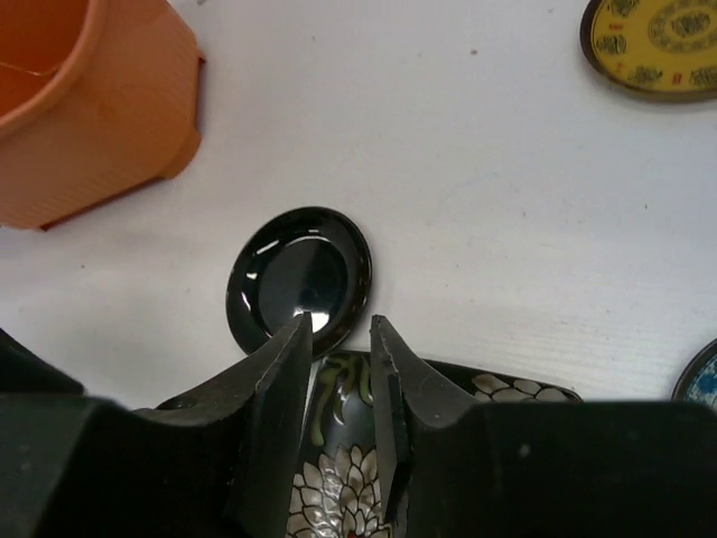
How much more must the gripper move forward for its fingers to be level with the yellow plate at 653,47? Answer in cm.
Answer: Moving straight along its axis, the tool tip reaches the level of the yellow plate at 653,47 after 27 centimetres.
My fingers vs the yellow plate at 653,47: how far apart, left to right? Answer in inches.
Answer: Lining my fingers up with the yellow plate at 653,47 takes a sideways move of 9 inches to the right.
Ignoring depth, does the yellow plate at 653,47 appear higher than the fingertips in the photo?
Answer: Yes.
